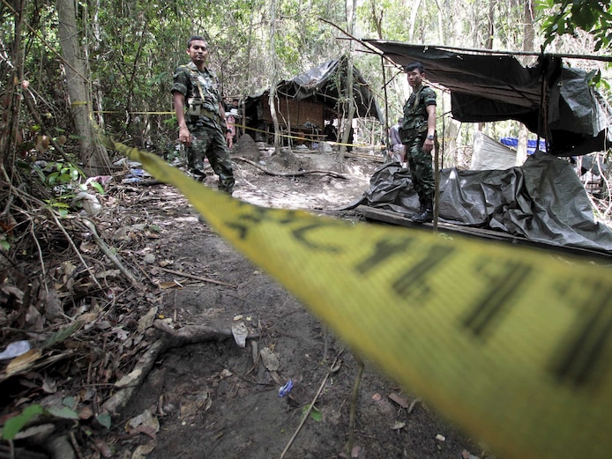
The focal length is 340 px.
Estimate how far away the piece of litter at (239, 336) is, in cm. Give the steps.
Edge pixels: (234, 323), (245, 346)
Actual span ~ 16.2 cm
Apparent span = sqrt((245 - 234)**2 + (346 - 323)**2) = 25 px
Distance from the camera = focal length * actual span / apparent span = 340 * 16.2 / 25 = 220.3 cm
